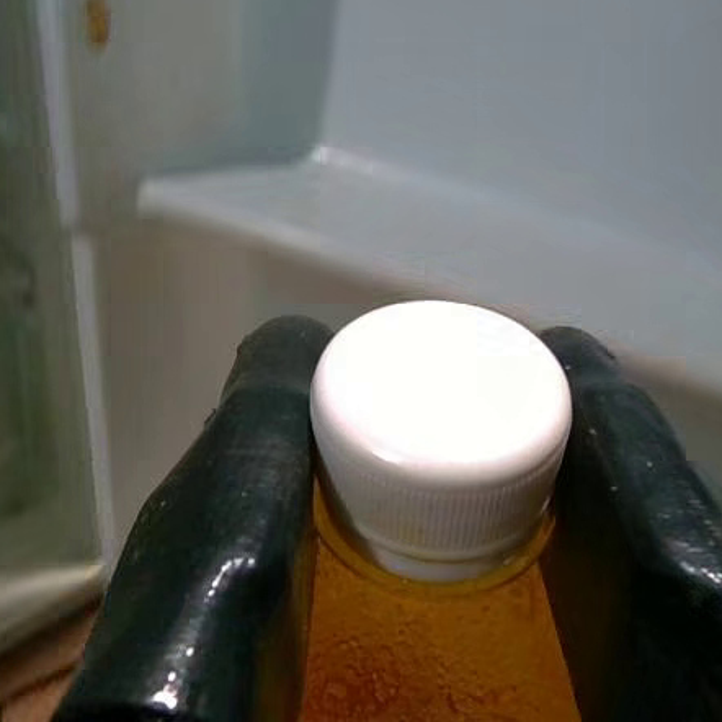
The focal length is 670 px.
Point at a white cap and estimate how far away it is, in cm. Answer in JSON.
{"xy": [441, 407], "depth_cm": 6.9}
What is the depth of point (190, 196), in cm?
20.9
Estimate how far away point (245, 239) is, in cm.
20.5
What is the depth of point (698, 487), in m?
0.063
